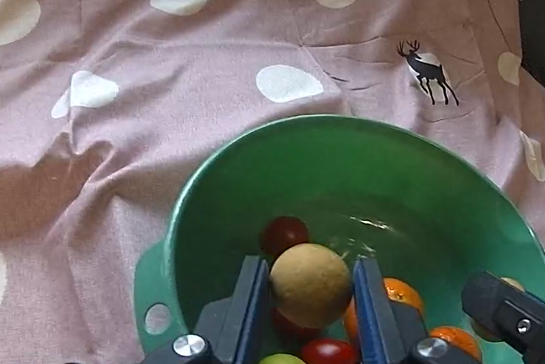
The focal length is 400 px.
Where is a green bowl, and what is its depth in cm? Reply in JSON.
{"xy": [371, 188], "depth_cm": 28.0}
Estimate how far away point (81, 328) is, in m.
0.180
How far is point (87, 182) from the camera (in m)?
0.220
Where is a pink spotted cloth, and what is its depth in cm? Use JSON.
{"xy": [78, 24], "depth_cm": 35.6}
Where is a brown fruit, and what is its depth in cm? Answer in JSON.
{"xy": [309, 274], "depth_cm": 11.8}
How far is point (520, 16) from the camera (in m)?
0.606
